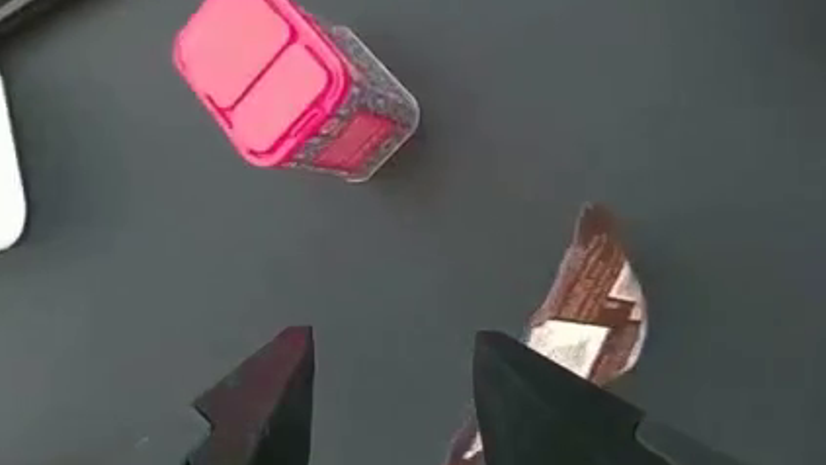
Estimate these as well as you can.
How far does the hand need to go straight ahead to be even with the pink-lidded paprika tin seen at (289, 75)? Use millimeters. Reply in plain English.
Depth-wise, along the approach, the pink-lidded paprika tin seen at (289, 75) lies in front of the fingers by 124 millimeters.
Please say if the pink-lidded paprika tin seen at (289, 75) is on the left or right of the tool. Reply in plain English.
Relative to the end effector, the pink-lidded paprika tin seen at (289, 75) falls on the left.
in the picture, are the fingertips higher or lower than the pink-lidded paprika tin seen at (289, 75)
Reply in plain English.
The fingertips are lower in the picture.
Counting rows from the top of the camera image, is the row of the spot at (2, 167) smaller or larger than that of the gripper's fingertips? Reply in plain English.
The row number is smaller for the spot at (2, 167).
